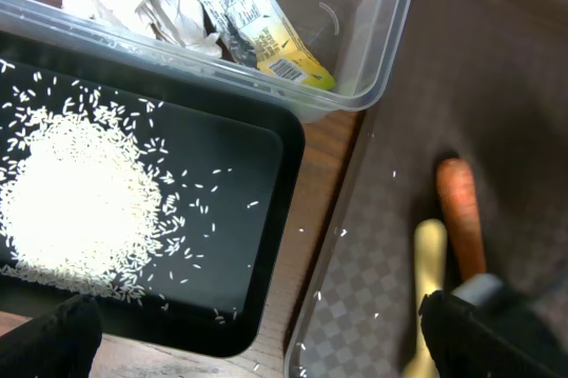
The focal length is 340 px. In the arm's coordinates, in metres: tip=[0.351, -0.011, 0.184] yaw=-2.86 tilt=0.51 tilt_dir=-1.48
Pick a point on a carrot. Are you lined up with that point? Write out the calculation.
Carrot: at (456, 190)
Going straight down, the gripper lands at: (233, 239)
Gap right in the image ≈ 0.186 m
Gap up in the image ≈ 0.043 m
Image right, in the arm's axes = (cos(yaw), sin(yaw)) = (cos(-2.86), sin(-2.86)) = (-0.961, -0.278)
Image up, in the arm's axes = (-sin(yaw), cos(yaw)) = (0.278, -0.961)
Move = gap right × image right + gap up × image up = 0.186 × (-0.961, -0.278) + 0.043 × (0.278, -0.961) = (-0.167, -0.093) m
New position = tip + move = (0.351, -0.011) + (-0.167, -0.093) = (0.184, -0.104) m
Length of the move = √((-0.167)² + (-0.093)²) = 0.191 m
Lined up (within 0.02 m)? 0.191 ≥ 0.02, so no
